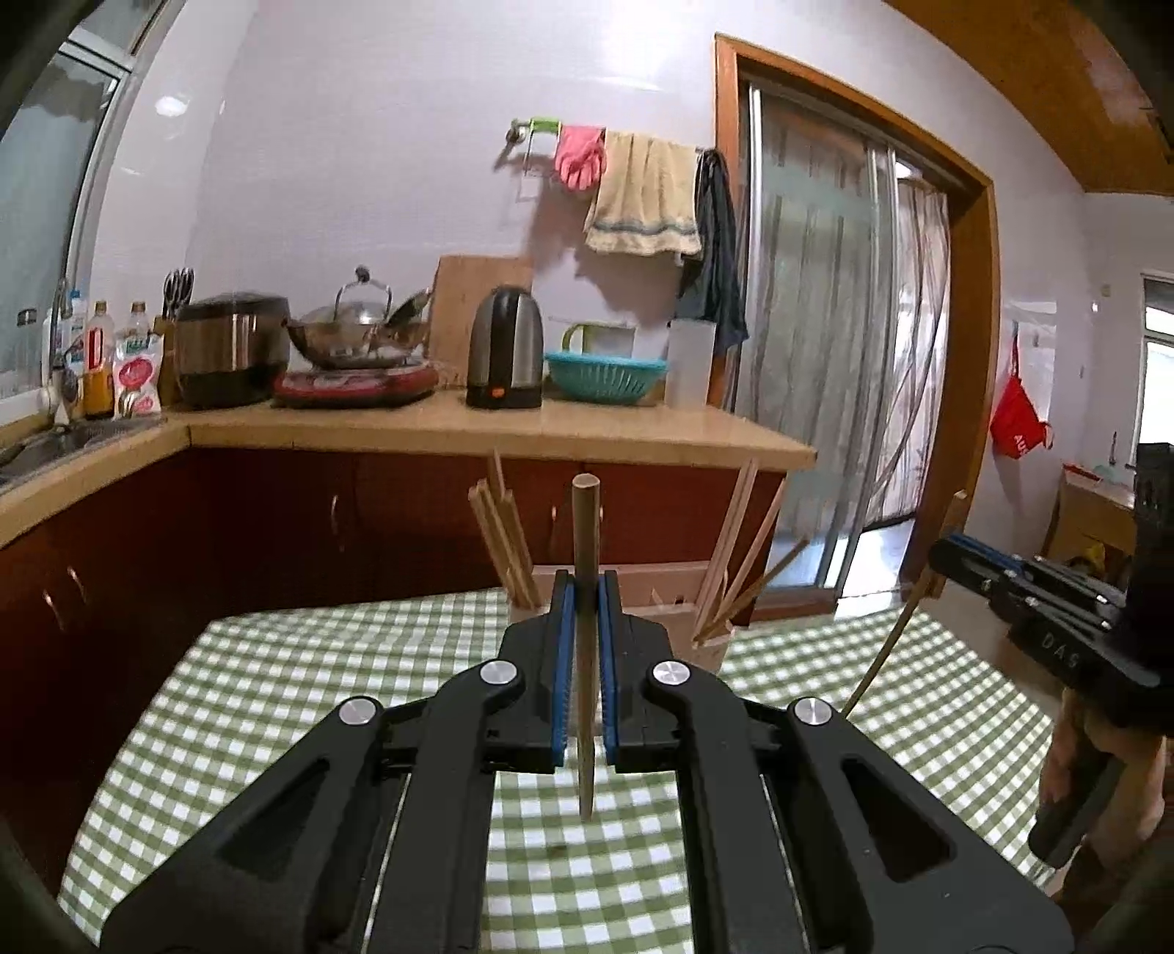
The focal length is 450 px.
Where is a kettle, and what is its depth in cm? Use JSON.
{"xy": [507, 323], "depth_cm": 75.5}
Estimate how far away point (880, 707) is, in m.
0.37
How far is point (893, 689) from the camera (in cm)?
39.7
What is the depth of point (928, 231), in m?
1.44
